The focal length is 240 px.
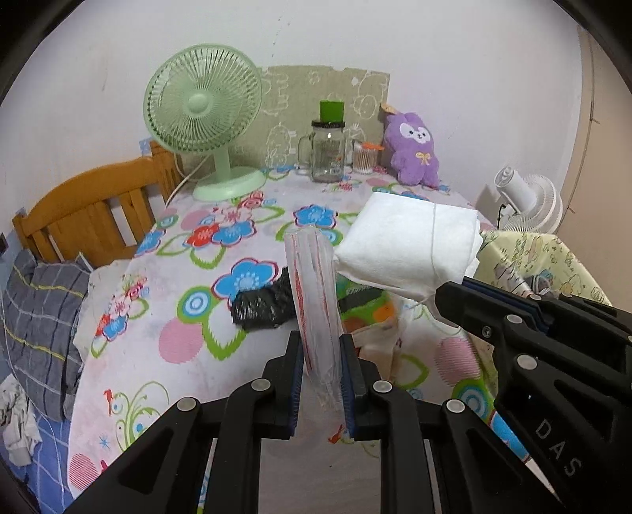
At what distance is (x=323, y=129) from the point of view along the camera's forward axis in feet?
1.442

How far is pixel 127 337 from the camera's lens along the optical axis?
0.708 ft

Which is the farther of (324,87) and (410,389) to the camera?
(324,87)

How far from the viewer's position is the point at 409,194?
1.621ft

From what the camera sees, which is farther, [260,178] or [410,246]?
[260,178]

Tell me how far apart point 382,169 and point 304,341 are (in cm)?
62.2

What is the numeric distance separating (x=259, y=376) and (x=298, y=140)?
578mm

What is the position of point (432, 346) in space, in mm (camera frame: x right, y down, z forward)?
(117, 72, 224)

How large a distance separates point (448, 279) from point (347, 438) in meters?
0.144

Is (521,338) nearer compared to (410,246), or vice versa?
(521,338)

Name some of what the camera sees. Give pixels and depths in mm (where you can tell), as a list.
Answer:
- crumpled black bag (261, 308): 226 mm
- glass jar (328, 154)
- wooden headboard (86, 206)
- green fan (201, 102): 282 mm
- flowered tablecloth (177, 356): 209 mm
- checked pillow (36, 308)

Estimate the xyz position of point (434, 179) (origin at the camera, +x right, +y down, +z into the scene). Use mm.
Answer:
(292, -245, 531)

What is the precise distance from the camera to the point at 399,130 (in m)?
0.506

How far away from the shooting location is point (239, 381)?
7.73 inches

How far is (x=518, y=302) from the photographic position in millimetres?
84

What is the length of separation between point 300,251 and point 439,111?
723 millimetres

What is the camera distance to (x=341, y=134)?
45.5cm

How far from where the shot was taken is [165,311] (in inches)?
9.76
